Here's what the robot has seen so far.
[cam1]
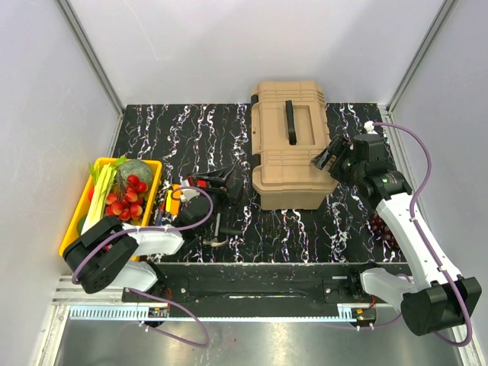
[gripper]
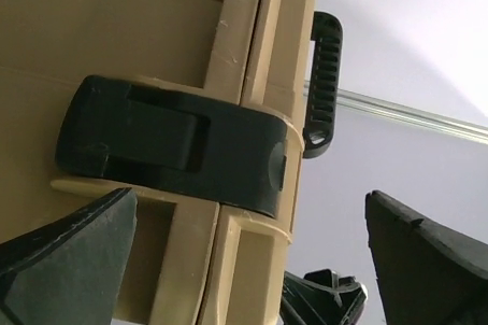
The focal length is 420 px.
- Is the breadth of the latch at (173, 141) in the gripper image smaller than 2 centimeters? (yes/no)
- No.
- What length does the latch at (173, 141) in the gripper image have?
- 10.7 centimeters.
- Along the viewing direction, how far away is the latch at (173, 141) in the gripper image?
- 19.4 centimeters.
